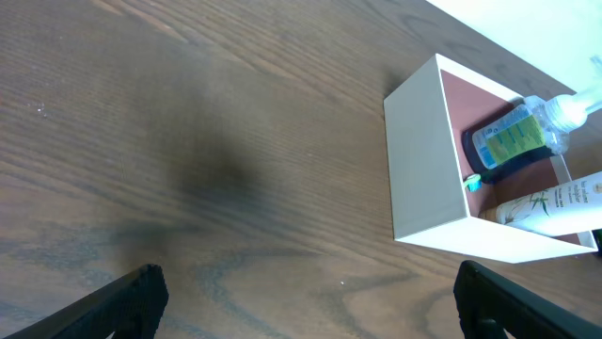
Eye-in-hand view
Which way to the bottle at pixel (x=506, y=142) from the tool tip, left or right? Reply in plain English.
Answer: Right, no doubt.
If the hand keeps moving straight where it points, how far until the fingertips are level with the bottle at pixel (x=506, y=142) (inches)? Reply in plain English.
Answer: 11.1 inches along the approach axis.
